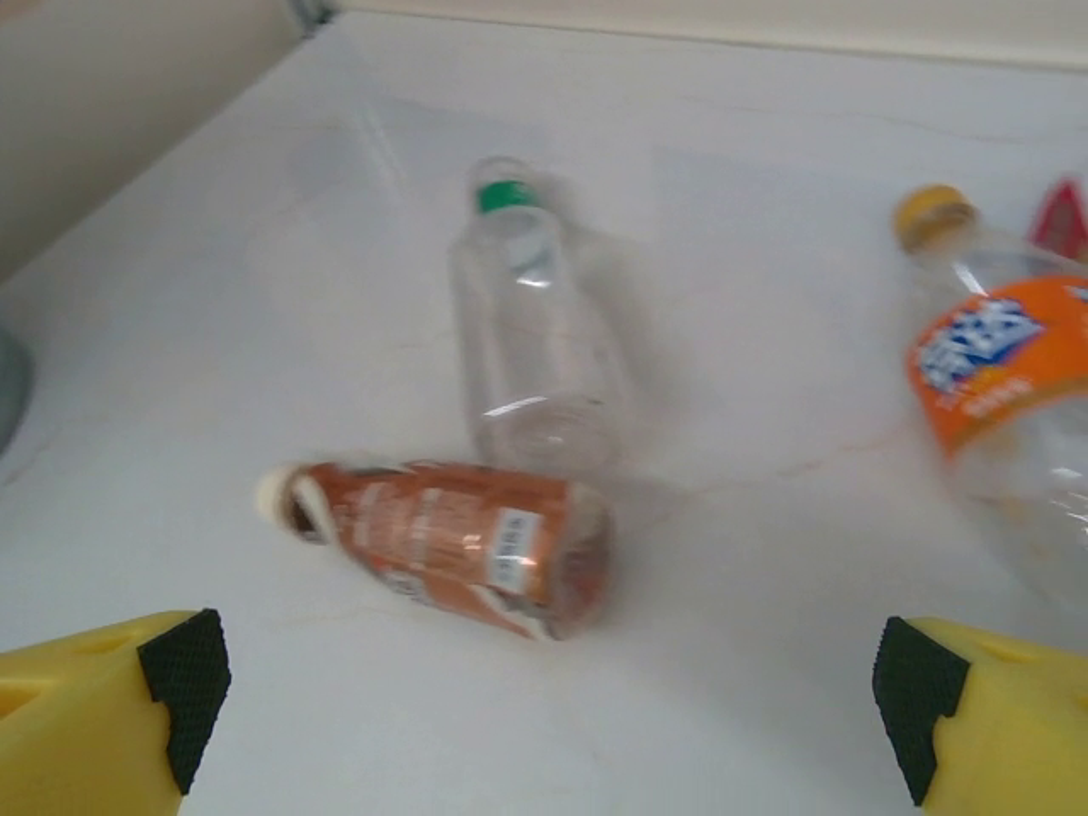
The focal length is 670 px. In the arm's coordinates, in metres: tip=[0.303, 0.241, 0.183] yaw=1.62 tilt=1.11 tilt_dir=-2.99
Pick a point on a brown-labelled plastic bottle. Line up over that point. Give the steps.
Brown-labelled plastic bottle: at (451, 544)
Spot straight below the gripper: (651, 795)
Gap right in the image ≈ -0.058 m
Gap up in the image ≈ 0.072 m
Image right, in the arm's axes = (cos(yaw), sin(yaw)) = (cos(1.62), sin(1.62)) = (-0.049, 0.999)
Image up, in the arm's axes = (-sin(yaw), cos(yaw)) = (-0.999, -0.049)
Move = gap right × image right + gap up × image up = -0.058 × (-0.049, 0.999) + 0.072 × (-0.999, -0.049) = (-0.069, -0.061) m
New position = tip + move = (0.303, 0.241) + (-0.069, -0.061) = (0.234, 0.180) m
Distance to move = √((-0.069)² + (-0.061)²) = 0.092 m
Already lined up (within 0.02 m)? 0.092 ≥ 0.02, so no
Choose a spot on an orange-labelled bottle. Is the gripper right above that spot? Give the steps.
Orange-labelled bottle: at (1003, 391)
Spot straight below the gripper: (651, 795)
Gap right in the image ≈ 0.130 m
Gap up in the image ≈ 0.106 m
Image right, in the arm's axes = (cos(yaw), sin(yaw)) = (cos(1.62), sin(1.62)) = (-0.049, 0.999)
Image up, in the arm's axes = (-sin(yaw), cos(yaw)) = (-0.999, -0.049)
Move = gap right × image right + gap up × image up = 0.130 × (-0.049, 0.999) + 0.106 × (-0.999, -0.049) = (-0.112, 0.125) m
New position = tip + move = (0.303, 0.241) + (-0.112, 0.125) = (0.191, 0.366) m
Distance to move = √((-0.112)² + 0.125²) = 0.168 m
Lined up (within 0.02 m)? 0.168 ≥ 0.02, so no
